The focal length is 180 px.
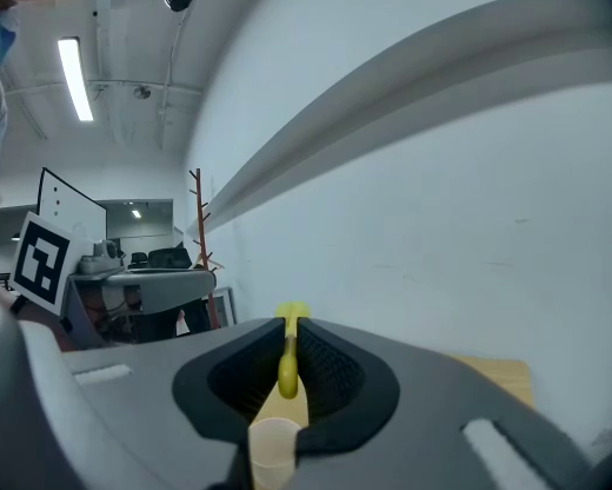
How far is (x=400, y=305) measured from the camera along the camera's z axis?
47.7cm

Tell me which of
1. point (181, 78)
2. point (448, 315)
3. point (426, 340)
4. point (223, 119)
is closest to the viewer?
point (448, 315)

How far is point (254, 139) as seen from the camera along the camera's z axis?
25.60 inches

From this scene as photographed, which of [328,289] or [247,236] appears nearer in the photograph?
[328,289]

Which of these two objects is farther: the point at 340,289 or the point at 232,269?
the point at 232,269

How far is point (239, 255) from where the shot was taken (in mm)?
1269

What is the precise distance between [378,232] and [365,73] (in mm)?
421

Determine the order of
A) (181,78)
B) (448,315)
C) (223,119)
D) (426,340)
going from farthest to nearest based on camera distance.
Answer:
(181,78) > (223,119) > (426,340) > (448,315)

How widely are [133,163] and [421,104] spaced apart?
3967mm

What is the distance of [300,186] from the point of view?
2.302ft

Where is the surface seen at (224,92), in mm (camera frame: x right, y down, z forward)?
(-563, -1072, 915)

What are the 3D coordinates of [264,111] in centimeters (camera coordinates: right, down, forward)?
(-15.9, -53.1, 58.2)

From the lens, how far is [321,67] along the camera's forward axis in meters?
0.358

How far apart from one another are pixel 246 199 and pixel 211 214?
86.2 cm

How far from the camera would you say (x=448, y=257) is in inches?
14.61

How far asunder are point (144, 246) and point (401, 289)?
676.8 cm

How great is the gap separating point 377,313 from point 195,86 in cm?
271.0

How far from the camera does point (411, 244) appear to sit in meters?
0.436

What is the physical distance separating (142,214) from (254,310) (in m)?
6.013

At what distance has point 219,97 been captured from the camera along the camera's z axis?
3.262 ft

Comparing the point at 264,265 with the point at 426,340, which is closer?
the point at 426,340

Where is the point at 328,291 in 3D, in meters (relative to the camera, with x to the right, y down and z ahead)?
(0.088, 0.177, 0.670)

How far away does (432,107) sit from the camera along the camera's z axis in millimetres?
318
